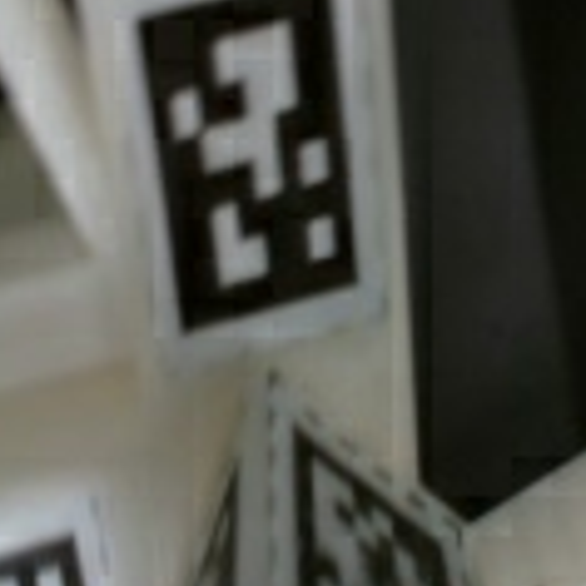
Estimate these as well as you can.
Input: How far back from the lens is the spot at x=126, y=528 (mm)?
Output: Approximately 99 millimetres.
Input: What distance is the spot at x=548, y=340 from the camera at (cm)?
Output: Approximately 20.4 centimetres.
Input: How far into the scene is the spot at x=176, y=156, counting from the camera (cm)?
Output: Approximately 9.1 centimetres.
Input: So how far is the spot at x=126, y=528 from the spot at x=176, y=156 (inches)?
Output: Approximately 1.1 inches.
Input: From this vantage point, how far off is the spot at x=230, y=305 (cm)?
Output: Approximately 9.4 centimetres.
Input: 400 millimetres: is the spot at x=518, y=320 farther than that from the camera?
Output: No.
